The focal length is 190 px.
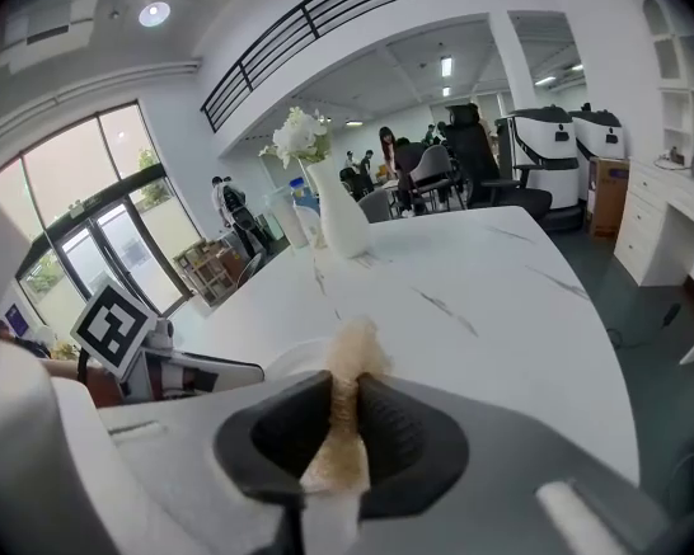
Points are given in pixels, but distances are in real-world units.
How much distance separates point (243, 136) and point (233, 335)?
14.600ft

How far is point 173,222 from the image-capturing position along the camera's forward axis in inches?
118.84

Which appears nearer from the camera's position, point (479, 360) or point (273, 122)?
point (479, 360)

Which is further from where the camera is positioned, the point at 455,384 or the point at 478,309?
the point at 478,309

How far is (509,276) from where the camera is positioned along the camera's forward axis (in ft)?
0.703

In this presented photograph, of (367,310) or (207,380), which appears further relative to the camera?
(367,310)

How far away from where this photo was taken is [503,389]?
0.397 ft

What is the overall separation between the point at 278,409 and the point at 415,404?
0.055m

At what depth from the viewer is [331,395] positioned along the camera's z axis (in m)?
0.097

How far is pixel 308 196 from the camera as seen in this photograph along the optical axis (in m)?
0.466

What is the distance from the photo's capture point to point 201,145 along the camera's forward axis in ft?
9.999

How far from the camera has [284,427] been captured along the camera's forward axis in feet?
0.220

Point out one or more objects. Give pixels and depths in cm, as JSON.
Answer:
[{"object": "tan sponge", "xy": [352, 351], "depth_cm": 10.1}]

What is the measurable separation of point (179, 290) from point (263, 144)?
13.470 ft

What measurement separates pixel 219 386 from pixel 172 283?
4346 mm

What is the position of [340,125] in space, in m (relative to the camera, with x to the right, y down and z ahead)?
(-0.184, -4.136, 4.372)

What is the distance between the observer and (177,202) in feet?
9.964

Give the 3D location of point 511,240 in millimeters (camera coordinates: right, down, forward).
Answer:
(286, -64, 270)
